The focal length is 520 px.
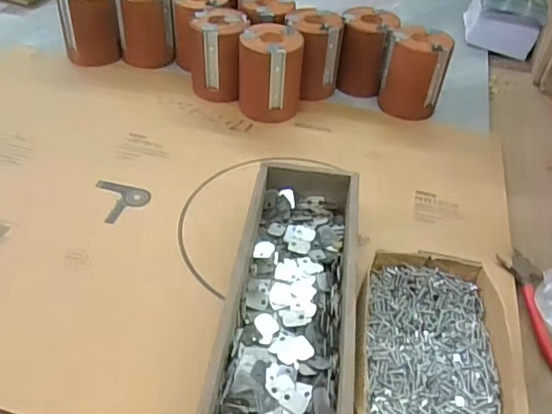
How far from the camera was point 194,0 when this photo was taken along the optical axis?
0.71 meters

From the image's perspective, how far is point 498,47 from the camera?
86.1 centimetres

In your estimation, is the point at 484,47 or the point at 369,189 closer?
the point at 369,189

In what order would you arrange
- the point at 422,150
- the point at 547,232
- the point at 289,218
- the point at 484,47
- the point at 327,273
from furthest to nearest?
1. the point at 484,47
2. the point at 422,150
3. the point at 547,232
4. the point at 289,218
5. the point at 327,273

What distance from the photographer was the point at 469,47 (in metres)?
0.85

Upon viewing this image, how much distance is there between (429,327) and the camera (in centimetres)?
44.5

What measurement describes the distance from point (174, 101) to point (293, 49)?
18.2cm

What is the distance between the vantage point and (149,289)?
48.3 centimetres

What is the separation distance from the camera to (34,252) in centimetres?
49.9

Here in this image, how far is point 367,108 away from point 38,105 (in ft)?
1.43

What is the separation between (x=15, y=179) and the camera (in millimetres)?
565

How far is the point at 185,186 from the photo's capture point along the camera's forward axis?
1.922 feet

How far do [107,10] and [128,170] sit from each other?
262 mm

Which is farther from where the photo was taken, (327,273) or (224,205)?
(224,205)

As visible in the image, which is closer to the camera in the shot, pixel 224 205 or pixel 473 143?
pixel 224 205

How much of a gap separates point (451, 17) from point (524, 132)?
324mm

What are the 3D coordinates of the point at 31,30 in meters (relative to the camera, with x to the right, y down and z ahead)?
(-0.378, -0.273, 0.811)

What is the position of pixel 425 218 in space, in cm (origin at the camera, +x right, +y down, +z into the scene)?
(16.3, 1.3, 56.9)

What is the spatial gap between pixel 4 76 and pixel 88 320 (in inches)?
17.24

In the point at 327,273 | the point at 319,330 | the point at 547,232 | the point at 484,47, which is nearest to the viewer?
the point at 319,330

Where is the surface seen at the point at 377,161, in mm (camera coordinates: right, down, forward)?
(123, -55, 633)

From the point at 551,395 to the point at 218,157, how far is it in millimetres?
414

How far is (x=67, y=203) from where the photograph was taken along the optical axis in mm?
543
